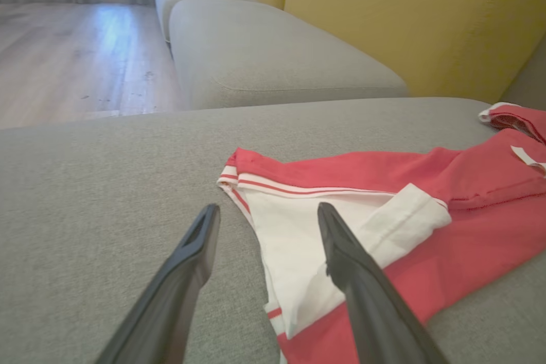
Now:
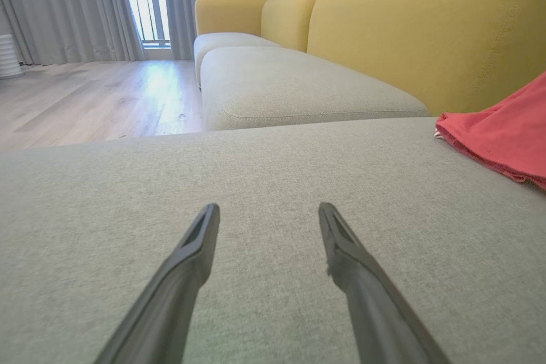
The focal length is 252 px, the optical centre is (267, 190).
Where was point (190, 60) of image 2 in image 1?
[149, 6]
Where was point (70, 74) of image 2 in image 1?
[8, 18]
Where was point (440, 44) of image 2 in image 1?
[423, 20]
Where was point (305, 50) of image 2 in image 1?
[283, 7]
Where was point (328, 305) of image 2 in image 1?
hidden
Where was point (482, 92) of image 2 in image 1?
[457, 73]
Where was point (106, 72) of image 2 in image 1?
[52, 17]
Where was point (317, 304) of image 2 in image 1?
hidden
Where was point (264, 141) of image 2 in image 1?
[277, 126]
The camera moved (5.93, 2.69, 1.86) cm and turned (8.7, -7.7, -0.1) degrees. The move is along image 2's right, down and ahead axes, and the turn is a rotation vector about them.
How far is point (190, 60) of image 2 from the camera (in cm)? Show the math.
In image 1: (149, 6)
Lens distortion: too large to triangulate
Depth ≈ 316.3 cm
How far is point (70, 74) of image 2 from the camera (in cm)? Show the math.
In image 1: (8, 18)
Lens distortion: too large to triangulate
Depth ≈ 238.6 cm
